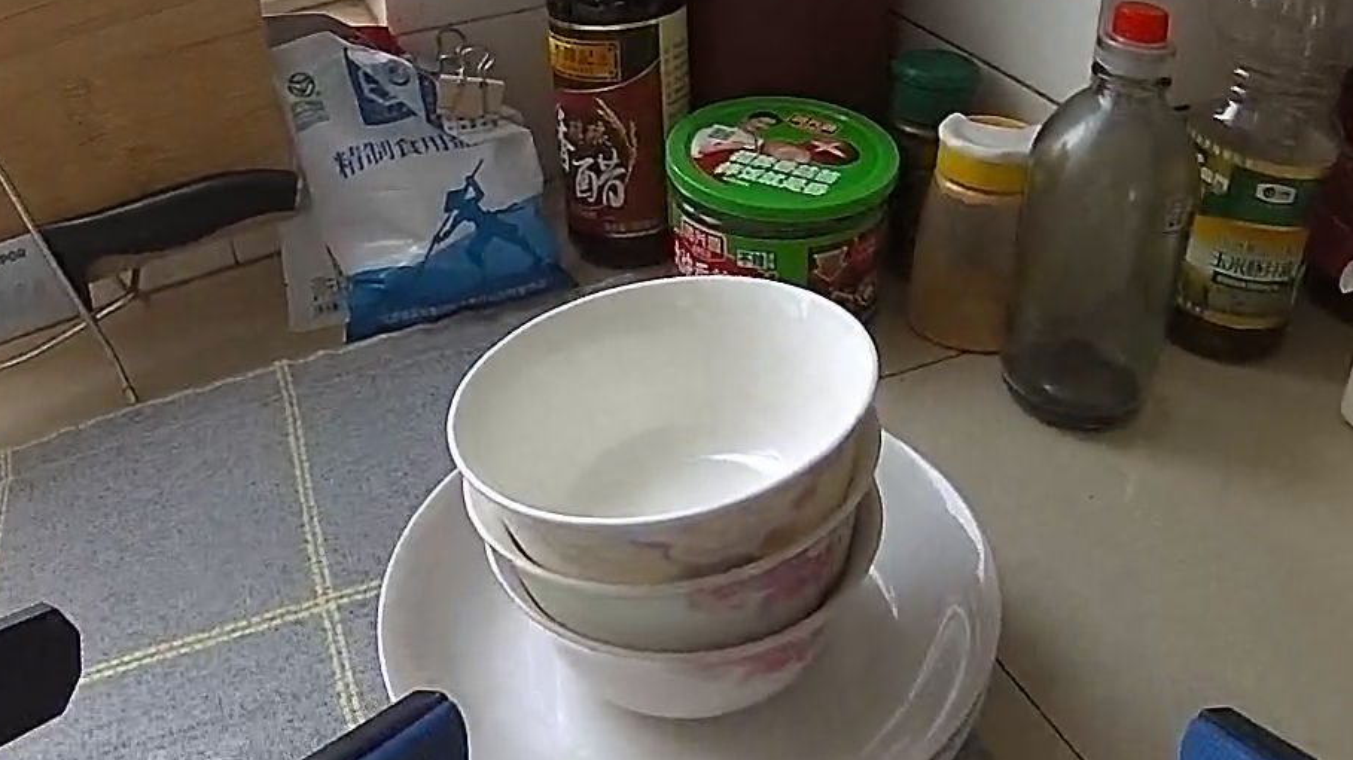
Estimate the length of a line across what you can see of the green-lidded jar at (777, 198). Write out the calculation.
Physical size ≈ 9.3 cm
Edges: (669, 180), (886, 217)
Apparent size = √((886 - 669)² + (217 - 180)²) = 220 px
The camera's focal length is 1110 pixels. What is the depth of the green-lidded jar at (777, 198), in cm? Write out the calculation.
Distance = focal length · physical size / apparent size = 1110 · 9.3 / 220 = 46.9 cm
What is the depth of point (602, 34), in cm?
46.3
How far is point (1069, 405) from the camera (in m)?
0.448
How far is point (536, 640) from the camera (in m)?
0.340
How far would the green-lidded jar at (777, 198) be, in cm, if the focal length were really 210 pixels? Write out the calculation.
Distance = focal length · physical size / apparent size = 210 · 9.3 / 220 = 8.9 cm
